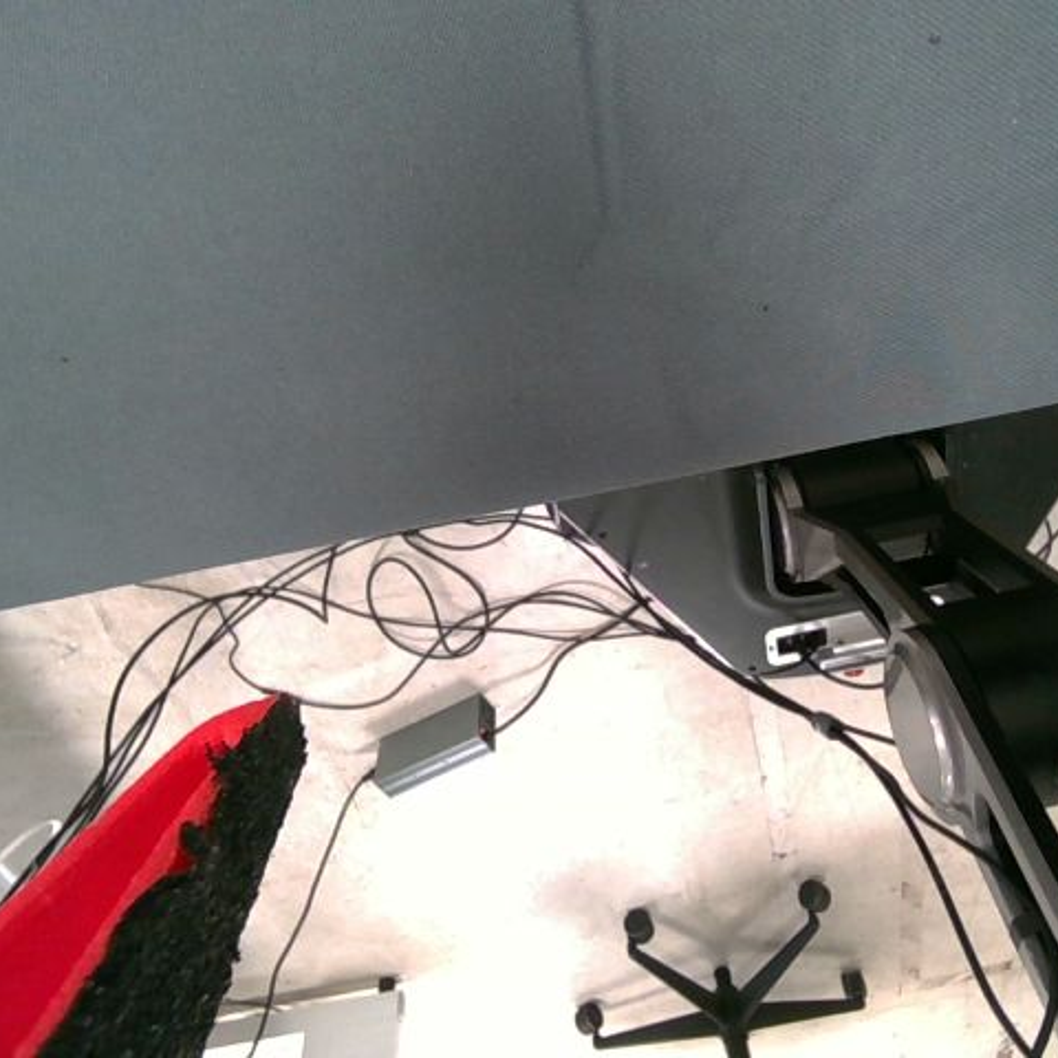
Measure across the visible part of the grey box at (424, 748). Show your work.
Physical size ≈ 22.5 cm
Opposite edges: (375, 770), (493, 719)
Size in the image = √((493 - 375)² + (770 - 719)²) = 129 px
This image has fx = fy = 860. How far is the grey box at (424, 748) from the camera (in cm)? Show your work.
Depth = focal length × physical size / size in the image = 860 × 22.5 / 129 = 150.0 cm
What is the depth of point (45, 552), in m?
0.217
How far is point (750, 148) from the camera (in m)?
0.182
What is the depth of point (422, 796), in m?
1.549
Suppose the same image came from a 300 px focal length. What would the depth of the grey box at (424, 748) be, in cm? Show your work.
Depth = focal length × physical size / size in the image = 300 × 22.5 / 129 = 52.3 cm
